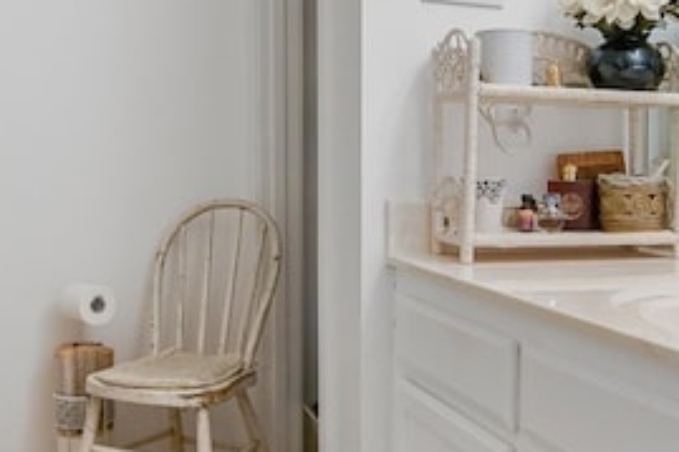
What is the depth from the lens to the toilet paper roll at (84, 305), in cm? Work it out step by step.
Opposite edges: (60, 305), (116, 305)
True size across the view ~ 15.3 cm
Apparent size = 116 - 60 = 56 px
Focal length ~ 850 px
Distance from the camera = focal length * true size / apparent size = 850 * 15.3 / 56 = 232.2 cm
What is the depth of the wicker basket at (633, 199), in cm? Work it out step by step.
Opposite edges: (596, 203), (668, 203)
True size across the view ~ 13.9 cm
Apparent size = 668 - 596 = 72 px
Distance from the camera = focal length * true size / apparent size = 850 * 13.9 / 72 = 164.1 cm
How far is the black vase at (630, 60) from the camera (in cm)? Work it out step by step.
Opposite edges: (586, 64), (665, 64)
True size across the view ~ 15.2 cm
Apparent size = 665 - 586 = 79 px
Distance from the camera = focal length * true size / apparent size = 850 * 15.2 / 79 = 163.5 cm
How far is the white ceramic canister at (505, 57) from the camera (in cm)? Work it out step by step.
Opposite edges: (506, 28), (506, 85)
True size across the view ~ 10.4 cm
Apparent size = 85 - 28 = 57 px
Distance from the camera = focal length * true size / apparent size = 850 * 10.4 / 57 = 155.1 cm
